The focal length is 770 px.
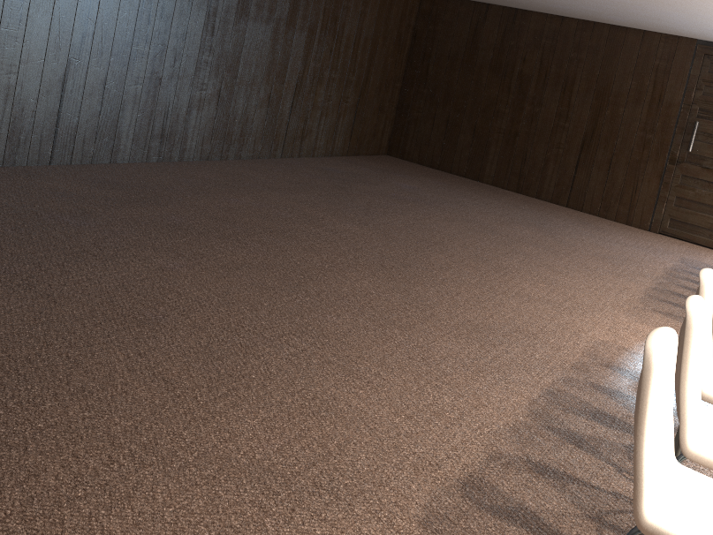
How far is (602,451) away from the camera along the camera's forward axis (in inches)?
141

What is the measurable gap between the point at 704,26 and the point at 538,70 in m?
2.68

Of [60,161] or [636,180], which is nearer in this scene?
[60,161]

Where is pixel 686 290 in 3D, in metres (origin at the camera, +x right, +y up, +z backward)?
(2.94, -0.21, -6.96)

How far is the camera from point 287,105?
8.95 meters

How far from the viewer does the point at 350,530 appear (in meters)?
2.68

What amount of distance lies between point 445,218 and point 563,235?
1391 millimetres

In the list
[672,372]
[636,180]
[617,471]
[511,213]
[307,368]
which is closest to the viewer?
[672,372]

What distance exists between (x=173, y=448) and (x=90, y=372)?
2.06ft

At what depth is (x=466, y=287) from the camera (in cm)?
560

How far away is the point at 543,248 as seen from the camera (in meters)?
7.41

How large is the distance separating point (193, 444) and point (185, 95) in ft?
17.1

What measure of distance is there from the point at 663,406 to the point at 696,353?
0.60 m

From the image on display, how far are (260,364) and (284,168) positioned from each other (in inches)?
203

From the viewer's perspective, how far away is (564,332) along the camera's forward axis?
5085 mm

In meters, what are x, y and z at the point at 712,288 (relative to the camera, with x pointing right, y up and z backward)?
(1.57, -0.09, -3.43)

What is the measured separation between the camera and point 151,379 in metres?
3.35

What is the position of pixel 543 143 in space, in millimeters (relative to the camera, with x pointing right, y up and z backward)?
(2510, 1643, -10193)

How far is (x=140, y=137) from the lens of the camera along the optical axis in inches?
284

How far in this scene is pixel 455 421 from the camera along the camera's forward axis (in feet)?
11.7

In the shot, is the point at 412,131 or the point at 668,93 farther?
the point at 412,131

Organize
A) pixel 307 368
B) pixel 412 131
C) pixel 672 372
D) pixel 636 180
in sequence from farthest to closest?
1. pixel 412 131
2. pixel 636 180
3. pixel 307 368
4. pixel 672 372
